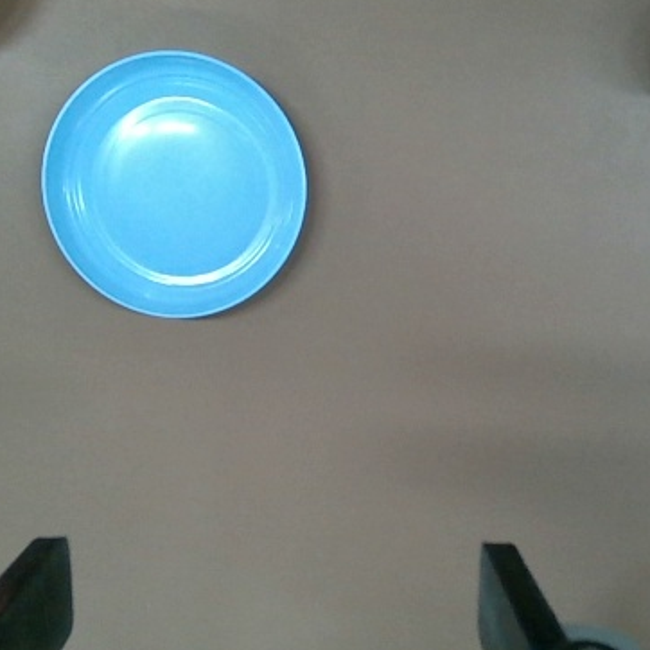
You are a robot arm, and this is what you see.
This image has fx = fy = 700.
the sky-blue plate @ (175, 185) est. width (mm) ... 201
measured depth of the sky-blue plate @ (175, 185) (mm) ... 541
